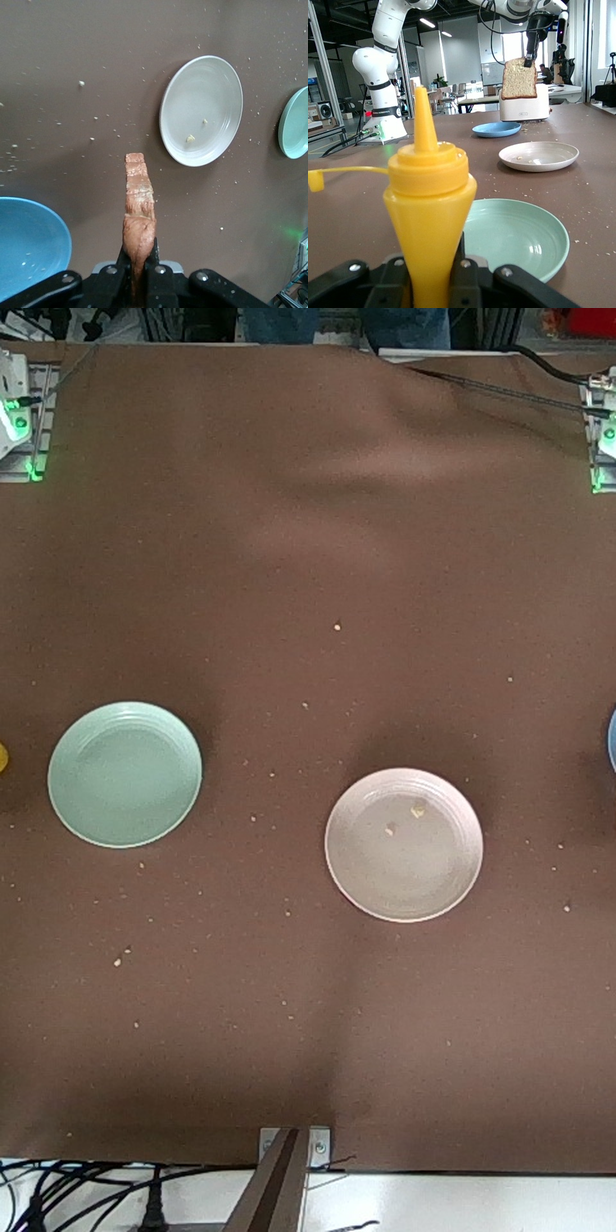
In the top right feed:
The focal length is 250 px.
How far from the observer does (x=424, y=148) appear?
99 millimetres

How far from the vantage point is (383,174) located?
2.260 ft

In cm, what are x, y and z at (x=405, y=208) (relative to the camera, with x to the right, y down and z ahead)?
(-2.2, 2.2, 9.7)

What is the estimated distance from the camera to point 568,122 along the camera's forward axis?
106.5cm

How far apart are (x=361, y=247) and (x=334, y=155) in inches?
28.15

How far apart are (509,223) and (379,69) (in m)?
0.851

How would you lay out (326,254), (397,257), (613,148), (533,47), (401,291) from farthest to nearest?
1. (533,47)
2. (613,148)
3. (326,254)
4. (397,257)
5. (401,291)

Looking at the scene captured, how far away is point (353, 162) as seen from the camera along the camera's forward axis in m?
0.836

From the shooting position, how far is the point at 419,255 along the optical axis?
107mm

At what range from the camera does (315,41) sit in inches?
70.44

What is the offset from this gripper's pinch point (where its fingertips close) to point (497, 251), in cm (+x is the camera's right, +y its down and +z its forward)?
(5.9, 6.9, 16.5)

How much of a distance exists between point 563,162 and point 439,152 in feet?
1.686

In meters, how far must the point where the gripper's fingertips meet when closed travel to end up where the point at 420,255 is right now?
0.059

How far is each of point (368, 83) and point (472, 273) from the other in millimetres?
1056

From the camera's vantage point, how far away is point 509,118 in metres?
1.188

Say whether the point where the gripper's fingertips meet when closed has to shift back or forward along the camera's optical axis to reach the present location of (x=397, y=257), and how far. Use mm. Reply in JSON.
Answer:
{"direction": "back", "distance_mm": 43}

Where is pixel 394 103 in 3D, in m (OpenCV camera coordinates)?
(-0.301, -0.227, 1.101)

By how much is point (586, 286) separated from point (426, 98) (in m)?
0.276

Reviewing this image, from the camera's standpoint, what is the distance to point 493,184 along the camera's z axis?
546 millimetres

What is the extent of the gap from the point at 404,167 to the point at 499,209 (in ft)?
1.100

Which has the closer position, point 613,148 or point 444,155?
point 444,155

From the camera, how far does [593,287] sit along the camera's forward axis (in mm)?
263

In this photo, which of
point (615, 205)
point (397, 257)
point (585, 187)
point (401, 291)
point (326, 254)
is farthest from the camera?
point (585, 187)

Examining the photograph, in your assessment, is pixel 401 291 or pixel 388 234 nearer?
pixel 401 291

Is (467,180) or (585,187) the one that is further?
(585,187)

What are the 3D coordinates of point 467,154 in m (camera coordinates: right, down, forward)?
(0.019, 0.001, 0.791)

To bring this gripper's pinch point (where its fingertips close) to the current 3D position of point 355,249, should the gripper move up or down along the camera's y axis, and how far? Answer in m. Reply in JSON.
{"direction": "down", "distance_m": 0.086}
